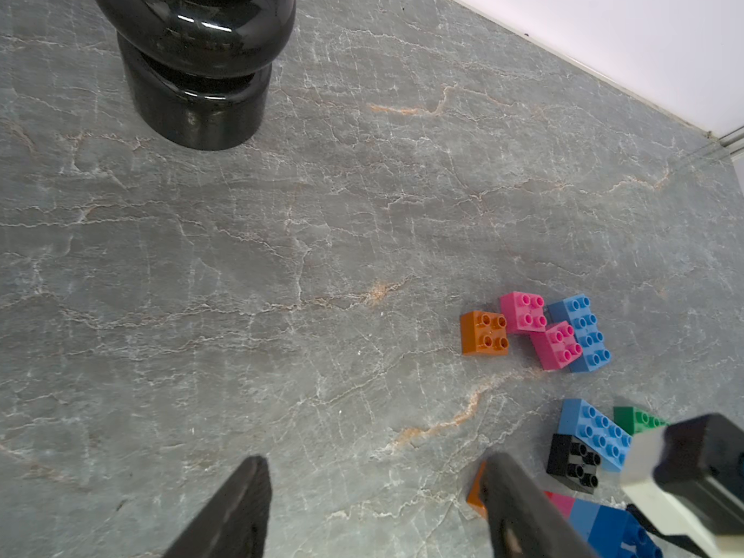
How far ahead along the tool axis is the bricks from the TCP? Answer in a sentence.
The approach depth from the fingertips to the bricks is about 197 millimetres.
The bricks: left or right of the hand? Answer in a sentence.
To line up with the bricks, the gripper must shift right.
